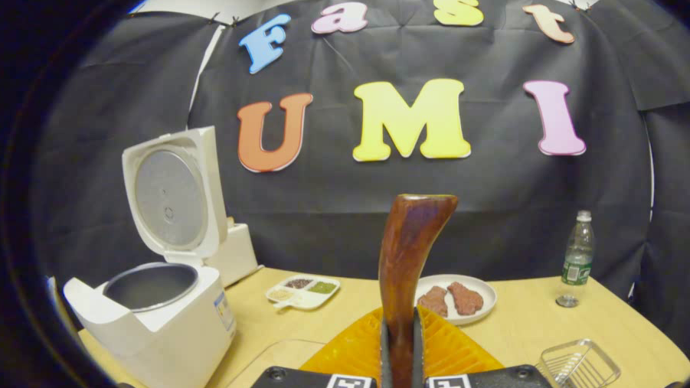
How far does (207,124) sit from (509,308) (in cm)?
117.6

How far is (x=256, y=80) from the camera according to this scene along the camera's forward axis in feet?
2.64

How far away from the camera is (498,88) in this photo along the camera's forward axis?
577 millimetres

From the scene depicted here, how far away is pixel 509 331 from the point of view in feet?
0.92

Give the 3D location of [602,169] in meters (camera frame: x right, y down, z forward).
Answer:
(0.792, -0.117, 0.447)

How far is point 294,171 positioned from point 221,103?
48.5 centimetres

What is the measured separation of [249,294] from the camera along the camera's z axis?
1.787 ft

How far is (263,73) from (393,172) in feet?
2.16

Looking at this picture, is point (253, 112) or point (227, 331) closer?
point (227, 331)

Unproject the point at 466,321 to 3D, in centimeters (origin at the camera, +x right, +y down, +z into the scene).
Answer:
(20.3, 25.3, 33.7)

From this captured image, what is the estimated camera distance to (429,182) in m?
0.65

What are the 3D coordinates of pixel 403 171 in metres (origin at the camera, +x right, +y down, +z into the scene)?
(0.165, -0.075, 0.680)

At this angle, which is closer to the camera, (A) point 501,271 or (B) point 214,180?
(B) point 214,180

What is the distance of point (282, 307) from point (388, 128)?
603 mm

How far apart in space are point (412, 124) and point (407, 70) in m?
0.22

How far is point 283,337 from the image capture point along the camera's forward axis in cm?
35.5

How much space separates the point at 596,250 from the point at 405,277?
2.800ft

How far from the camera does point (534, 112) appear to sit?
535mm

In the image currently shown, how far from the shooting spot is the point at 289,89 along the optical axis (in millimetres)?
776

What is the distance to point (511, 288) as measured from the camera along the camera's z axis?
1.406 ft

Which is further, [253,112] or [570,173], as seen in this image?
[253,112]
